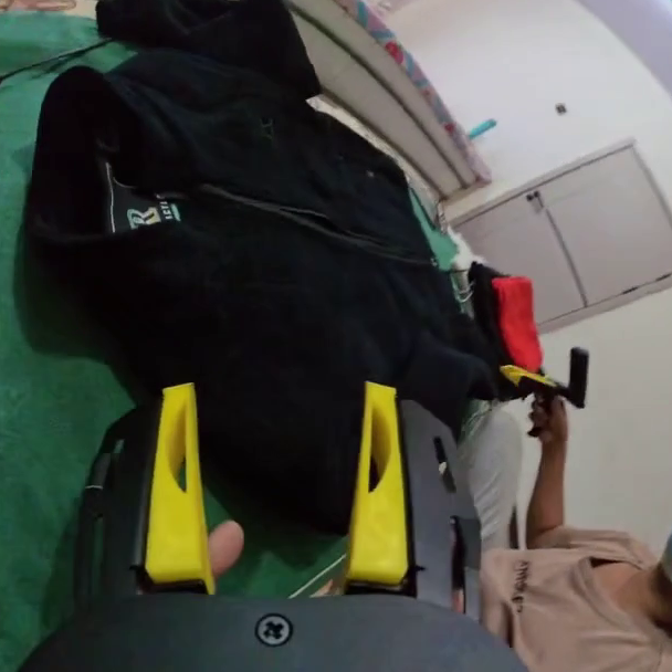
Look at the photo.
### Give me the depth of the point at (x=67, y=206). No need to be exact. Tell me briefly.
17cm, roughly.

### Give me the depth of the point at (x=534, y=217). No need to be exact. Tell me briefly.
250cm, roughly.

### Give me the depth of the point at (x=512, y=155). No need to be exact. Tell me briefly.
252cm, roughly.

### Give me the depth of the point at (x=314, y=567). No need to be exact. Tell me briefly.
23cm, roughly.

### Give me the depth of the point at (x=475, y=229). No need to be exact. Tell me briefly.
283cm, roughly.

